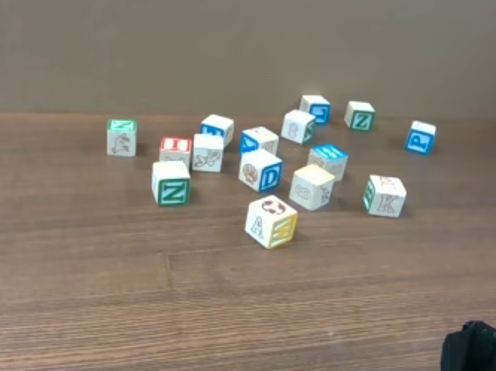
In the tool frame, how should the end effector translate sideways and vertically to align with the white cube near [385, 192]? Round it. right by 0.15 m, down by 0.14 m
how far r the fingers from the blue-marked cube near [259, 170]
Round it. 0.38 m
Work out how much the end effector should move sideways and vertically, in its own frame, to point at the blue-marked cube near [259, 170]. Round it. right by 0.03 m, down by 0.13 m
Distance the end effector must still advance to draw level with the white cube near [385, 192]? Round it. 0.33 m
